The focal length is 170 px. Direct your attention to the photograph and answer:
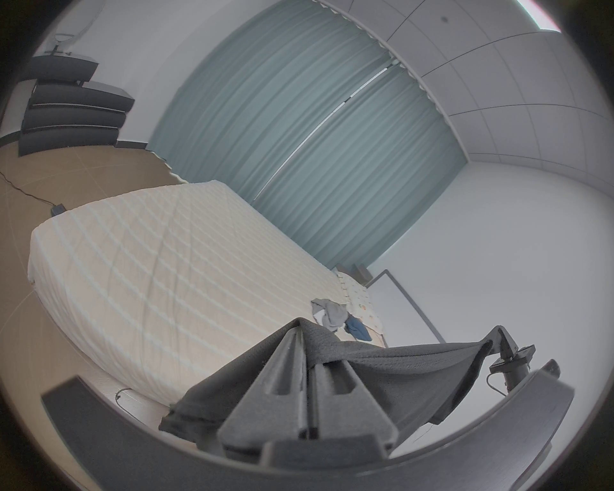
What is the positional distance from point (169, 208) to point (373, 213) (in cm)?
194.2

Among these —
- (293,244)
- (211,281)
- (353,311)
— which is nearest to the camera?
(211,281)

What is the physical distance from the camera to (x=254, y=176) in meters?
1.66

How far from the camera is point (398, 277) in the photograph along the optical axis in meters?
1.66

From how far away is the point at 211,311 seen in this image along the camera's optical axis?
1.558 ft

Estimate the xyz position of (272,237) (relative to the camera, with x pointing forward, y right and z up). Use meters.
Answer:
(1.337, -0.270, 0.065)

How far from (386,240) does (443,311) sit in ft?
3.86

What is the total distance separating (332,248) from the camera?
2.05 m

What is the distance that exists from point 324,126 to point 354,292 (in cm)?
170.1

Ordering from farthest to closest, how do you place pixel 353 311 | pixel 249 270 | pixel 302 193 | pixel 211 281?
1. pixel 302 193
2. pixel 353 311
3. pixel 249 270
4. pixel 211 281

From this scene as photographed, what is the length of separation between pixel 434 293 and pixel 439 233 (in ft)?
2.43

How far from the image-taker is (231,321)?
1.650ft

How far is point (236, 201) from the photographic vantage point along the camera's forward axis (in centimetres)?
131.5

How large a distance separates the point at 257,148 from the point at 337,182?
0.92 metres

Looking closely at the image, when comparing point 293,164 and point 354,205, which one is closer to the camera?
point 293,164

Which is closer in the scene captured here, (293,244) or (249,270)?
(249,270)

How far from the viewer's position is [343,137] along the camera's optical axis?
1.54 meters

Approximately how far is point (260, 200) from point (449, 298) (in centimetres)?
206.0

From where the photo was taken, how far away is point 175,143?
4.680 feet

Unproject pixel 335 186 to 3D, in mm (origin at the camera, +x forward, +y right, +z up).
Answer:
(1752, 328, 644)

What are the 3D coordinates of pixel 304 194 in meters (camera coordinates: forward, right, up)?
(1.773, -0.016, 0.550)

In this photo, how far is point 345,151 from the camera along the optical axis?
1605mm

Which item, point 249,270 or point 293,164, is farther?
point 293,164
